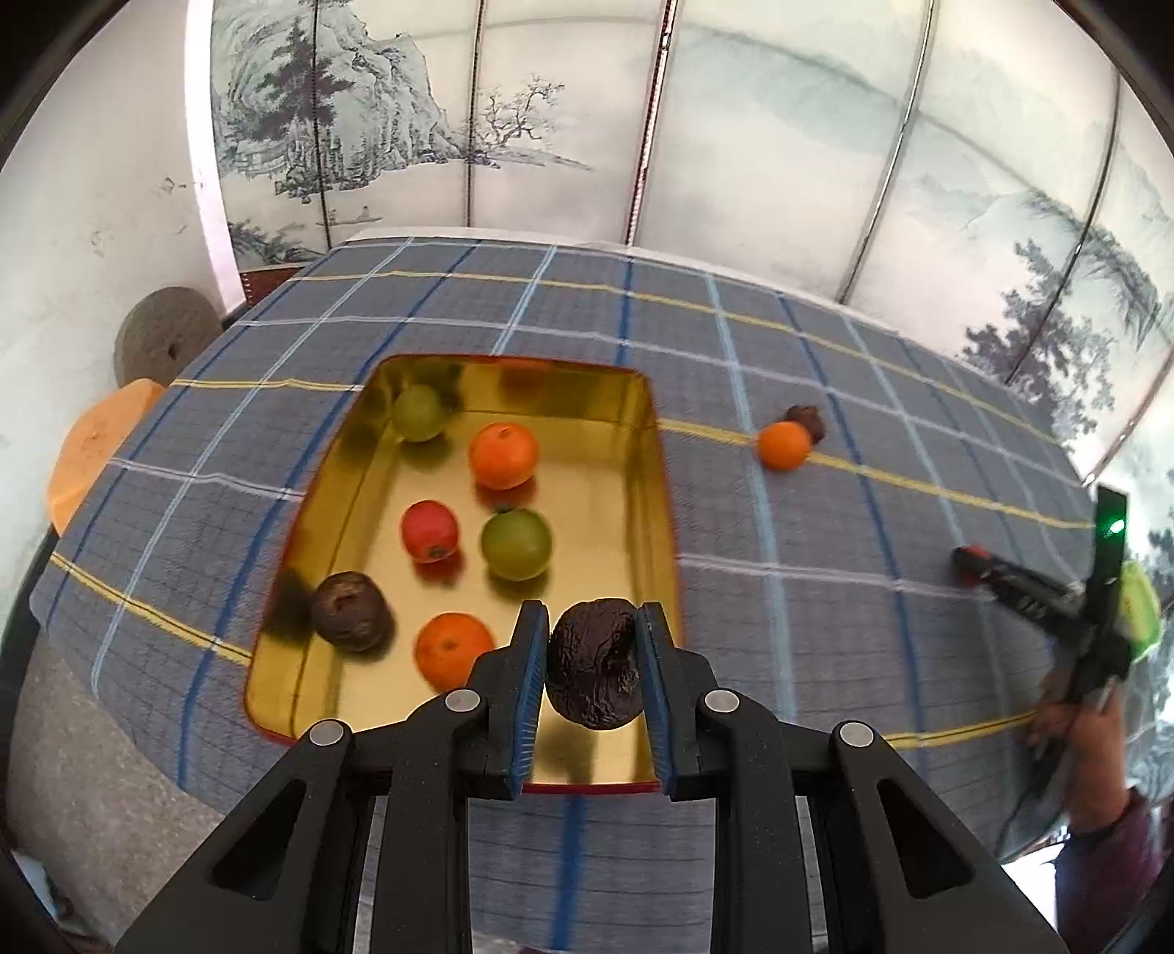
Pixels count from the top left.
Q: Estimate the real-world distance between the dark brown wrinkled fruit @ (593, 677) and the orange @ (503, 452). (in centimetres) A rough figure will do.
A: 16 cm
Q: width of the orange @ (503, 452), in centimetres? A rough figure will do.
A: 4 cm
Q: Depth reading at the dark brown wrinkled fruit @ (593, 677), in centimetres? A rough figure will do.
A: 11 cm
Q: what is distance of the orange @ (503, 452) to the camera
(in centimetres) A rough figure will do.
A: 25 cm
